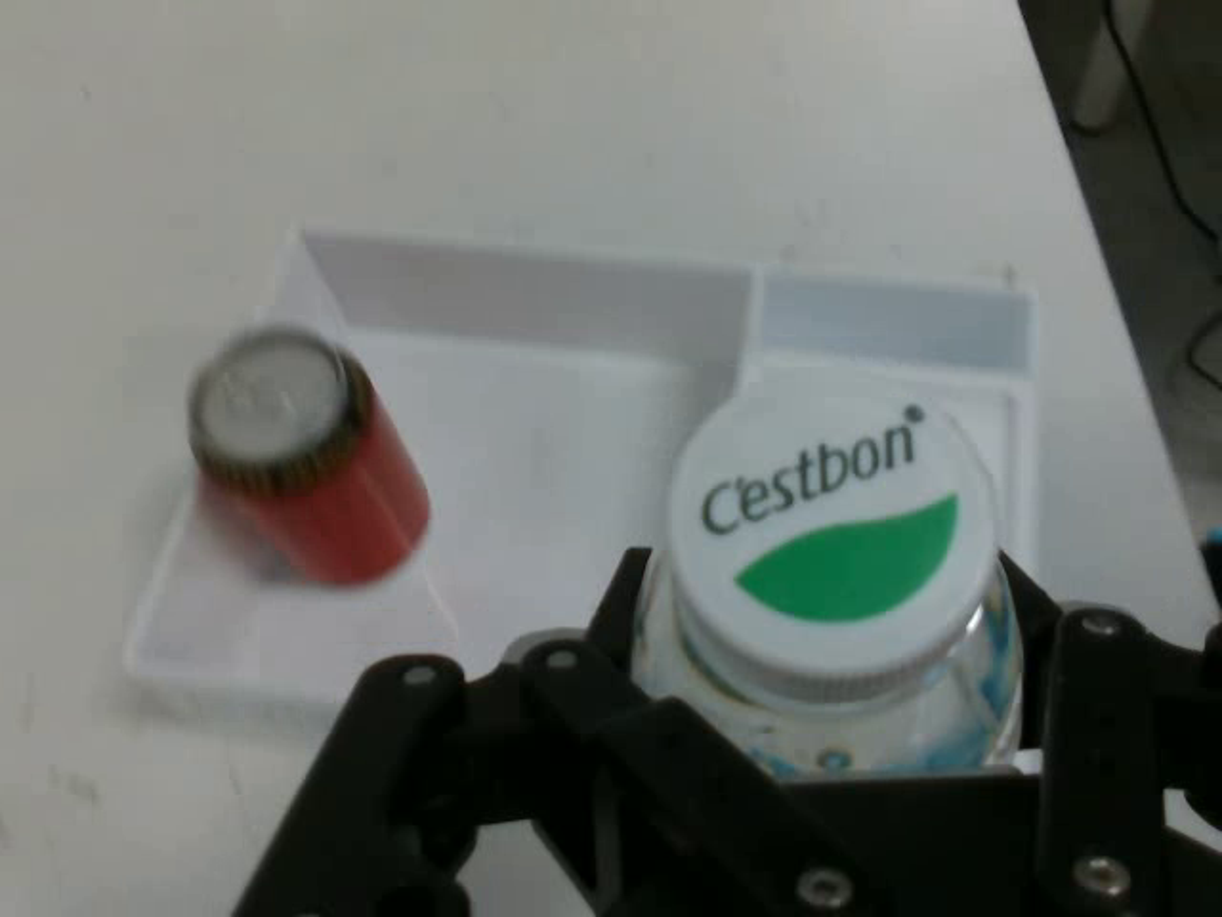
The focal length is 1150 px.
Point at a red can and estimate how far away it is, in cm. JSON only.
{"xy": [294, 438], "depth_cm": 36.9}
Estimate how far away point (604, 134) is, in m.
0.57
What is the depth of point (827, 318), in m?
0.44
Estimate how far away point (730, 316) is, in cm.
45.1
